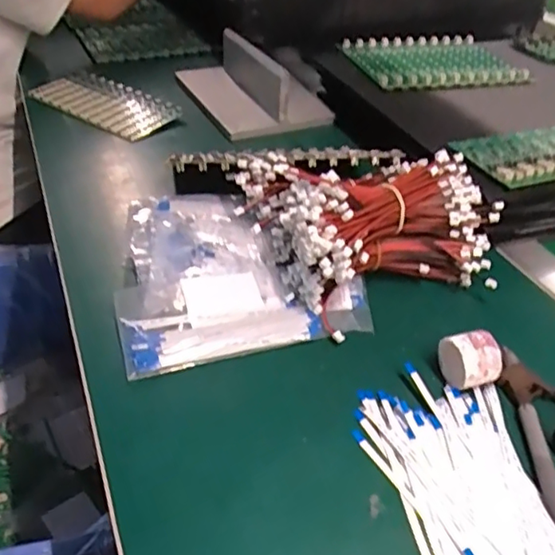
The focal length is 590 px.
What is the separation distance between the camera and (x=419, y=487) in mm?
321

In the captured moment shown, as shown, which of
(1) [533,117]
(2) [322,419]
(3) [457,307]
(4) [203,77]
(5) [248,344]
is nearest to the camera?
(2) [322,419]

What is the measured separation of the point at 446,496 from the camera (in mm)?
317

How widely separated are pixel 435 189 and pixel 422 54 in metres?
0.36

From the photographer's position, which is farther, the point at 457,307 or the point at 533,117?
the point at 533,117

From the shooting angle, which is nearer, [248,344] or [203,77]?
[248,344]

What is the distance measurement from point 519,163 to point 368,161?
12.7 centimetres

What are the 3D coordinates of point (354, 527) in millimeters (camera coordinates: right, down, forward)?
(40, 130, 306)

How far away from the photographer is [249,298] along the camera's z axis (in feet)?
1.39

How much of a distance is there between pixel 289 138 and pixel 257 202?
232 millimetres

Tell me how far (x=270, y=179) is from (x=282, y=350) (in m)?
0.13

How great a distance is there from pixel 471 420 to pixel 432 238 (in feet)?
0.48

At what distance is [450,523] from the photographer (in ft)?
1.00

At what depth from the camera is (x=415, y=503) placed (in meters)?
0.32

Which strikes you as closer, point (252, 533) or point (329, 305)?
point (252, 533)

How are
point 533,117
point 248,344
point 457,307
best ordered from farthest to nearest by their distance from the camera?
1. point 533,117
2. point 457,307
3. point 248,344

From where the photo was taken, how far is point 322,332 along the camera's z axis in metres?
0.41

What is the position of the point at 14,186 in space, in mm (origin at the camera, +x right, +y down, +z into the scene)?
(-337, -117, 753)

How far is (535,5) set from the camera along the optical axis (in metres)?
0.94

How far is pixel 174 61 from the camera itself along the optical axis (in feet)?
2.79

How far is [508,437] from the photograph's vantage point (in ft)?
1.14

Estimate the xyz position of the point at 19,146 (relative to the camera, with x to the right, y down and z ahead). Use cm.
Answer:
(-33.6, -17.1, 76.7)

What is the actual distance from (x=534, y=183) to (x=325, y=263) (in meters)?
0.21
